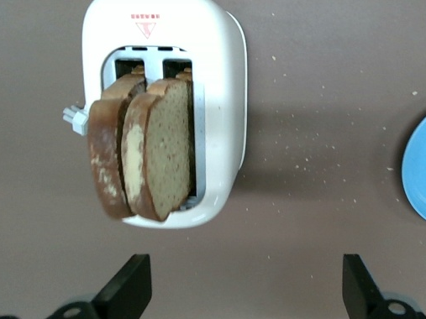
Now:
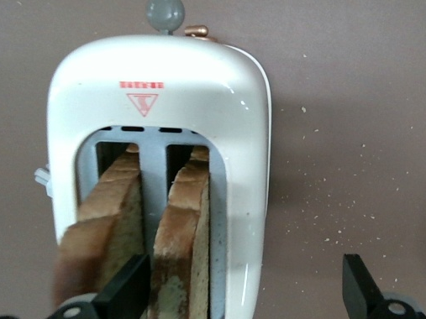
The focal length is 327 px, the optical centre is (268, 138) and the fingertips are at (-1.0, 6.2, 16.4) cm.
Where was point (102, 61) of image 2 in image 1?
[118, 1]
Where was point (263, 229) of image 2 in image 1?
[233, 123]
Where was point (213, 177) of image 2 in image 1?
[195, 82]
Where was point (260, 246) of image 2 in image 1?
[231, 134]
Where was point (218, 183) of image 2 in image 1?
[199, 86]
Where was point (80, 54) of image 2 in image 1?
out of view
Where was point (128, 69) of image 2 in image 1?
[135, 6]
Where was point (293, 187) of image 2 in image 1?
[268, 122]
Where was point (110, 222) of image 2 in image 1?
[121, 101]
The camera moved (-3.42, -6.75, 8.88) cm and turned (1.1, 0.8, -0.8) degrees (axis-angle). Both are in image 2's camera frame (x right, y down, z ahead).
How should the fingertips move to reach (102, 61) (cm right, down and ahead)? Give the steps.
Same point in image 1: (118, 1)
Lens distortion: small
With the camera's turn undone = (118, 1) rotated by (-1.1, -0.8, 0.8) degrees = (116, 5)
Disparity in y = 5 - 61 = -56 px
Pixels from centre = 5 - 138 = -133 px
Depth = (focal length · move down - pixels from centre · move ahead) / disparity = (327 · (-6.75) - (-133) · 8.88) / (-56) = (-2207.25 - (-1181.04)) / (-56) = -1026.21 / (-56) = 18.3 cm
Right of the camera ≈ -9.4 cm
Down from the camera ≈ -4.3 cm
Offset = (right, down, depth) - fingertips = (-9.4, -4.3, 18.3) - (-1.0, 6.2, 16.4) = (-8.4, -10.5, 1.9) cm
Between the fingers? no
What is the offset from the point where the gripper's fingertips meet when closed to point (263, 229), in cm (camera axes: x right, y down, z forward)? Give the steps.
Same point in image 1: (233, 123)
Lens distortion: small
With the camera's turn undone = (233, 123) rotated by (-1.1, -0.8, 0.8) degrees = (229, 129)
Disparity in y = 129 - 229 = -100 px
Pixels from centre = 129 - 138 = -9 px
Depth = (focal length · move down - pixels from centre · move ahead) / disparity = (327 · (-6.75) - (-9) · 8.88) / (-100) = (-2207.25 - (-79.92)) / (-100) = -2127.33 / (-100) = 21.3 cm
Right of the camera = (x - centre x) · depth / focal length = (263 - 268) · 21.3 / 327 = -0.3 cm
Down from the camera = (y - centre y) · depth / focal length = (229 - 138) · 21.3 / 327 = 5.9 cm
Offset = (right, down, depth) - fingertips = (-0.3, 5.9, 21.3) - (-1.0, 6.2, 16.4) = (0.7, -0.3, 4.9) cm
Between the fingers? no
